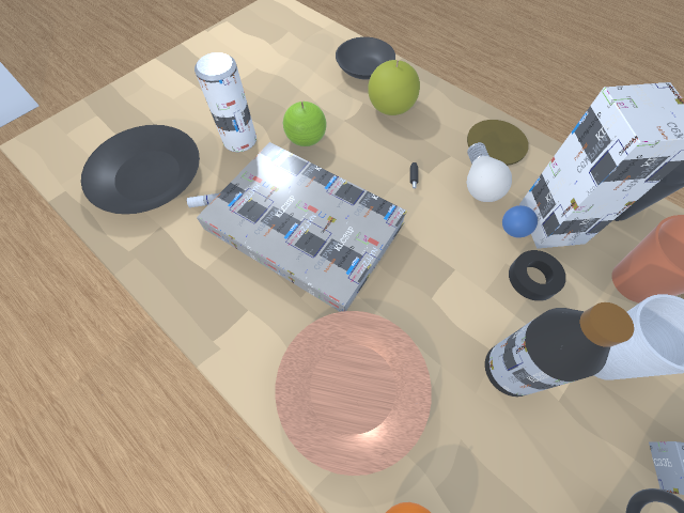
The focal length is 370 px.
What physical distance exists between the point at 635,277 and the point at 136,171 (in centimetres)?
68.3

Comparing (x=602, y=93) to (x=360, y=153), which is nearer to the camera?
(x=602, y=93)

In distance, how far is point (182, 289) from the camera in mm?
471

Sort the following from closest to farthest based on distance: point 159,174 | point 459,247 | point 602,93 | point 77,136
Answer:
point 602,93, point 459,247, point 159,174, point 77,136

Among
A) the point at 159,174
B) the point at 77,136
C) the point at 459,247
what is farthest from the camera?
the point at 77,136

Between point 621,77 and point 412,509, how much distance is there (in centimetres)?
231.8

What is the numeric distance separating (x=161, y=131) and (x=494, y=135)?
0.52m

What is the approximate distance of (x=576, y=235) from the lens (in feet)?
1.55

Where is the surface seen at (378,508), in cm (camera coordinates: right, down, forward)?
(3.6, 24.8, 36.3)

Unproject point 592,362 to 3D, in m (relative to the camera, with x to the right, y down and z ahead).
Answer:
(0.196, 0.083, 0.288)

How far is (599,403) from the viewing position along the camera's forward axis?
0.41 meters

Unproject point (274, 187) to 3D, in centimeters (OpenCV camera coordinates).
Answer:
(-9.4, -9.5, 50.9)

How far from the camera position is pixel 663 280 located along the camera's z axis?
0.40 m

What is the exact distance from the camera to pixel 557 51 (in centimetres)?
194.4

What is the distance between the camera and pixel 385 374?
16.44 inches

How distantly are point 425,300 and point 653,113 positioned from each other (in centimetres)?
28.8

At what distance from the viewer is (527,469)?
1.239ft

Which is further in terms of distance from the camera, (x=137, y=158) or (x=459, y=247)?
(x=137, y=158)

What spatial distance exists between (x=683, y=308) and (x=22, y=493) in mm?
1539

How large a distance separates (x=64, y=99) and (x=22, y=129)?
23.4cm

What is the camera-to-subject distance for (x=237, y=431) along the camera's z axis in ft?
3.65

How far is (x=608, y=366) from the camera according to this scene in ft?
1.26
